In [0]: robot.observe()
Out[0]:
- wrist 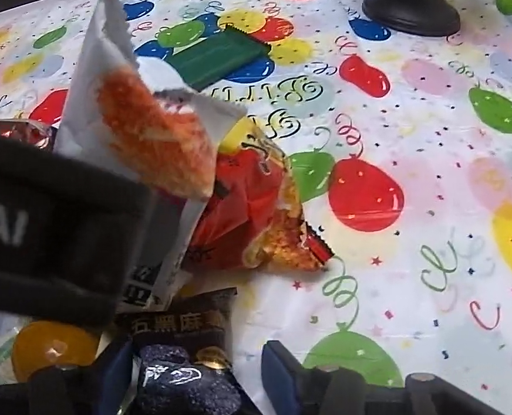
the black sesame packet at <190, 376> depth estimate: 0.138 m
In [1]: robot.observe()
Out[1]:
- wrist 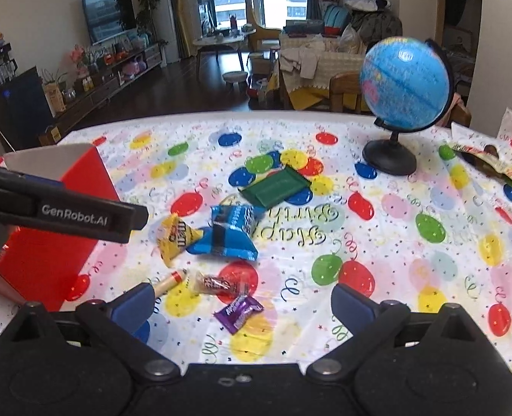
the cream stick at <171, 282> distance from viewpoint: 0.283 m
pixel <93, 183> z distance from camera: 0.326 m
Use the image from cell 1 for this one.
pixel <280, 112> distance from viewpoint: 0.578 m
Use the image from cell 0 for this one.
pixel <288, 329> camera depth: 0.179 m
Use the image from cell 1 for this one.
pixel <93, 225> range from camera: 0.129 m
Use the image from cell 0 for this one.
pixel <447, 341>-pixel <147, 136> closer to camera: pixel <147, 136>
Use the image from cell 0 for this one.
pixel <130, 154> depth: 0.114 m
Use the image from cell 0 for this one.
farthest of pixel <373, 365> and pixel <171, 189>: pixel <373, 365>
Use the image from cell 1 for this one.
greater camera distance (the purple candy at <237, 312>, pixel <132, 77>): pixel <132, 77>
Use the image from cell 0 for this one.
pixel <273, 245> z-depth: 0.184 m
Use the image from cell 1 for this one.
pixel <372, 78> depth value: 0.333 m
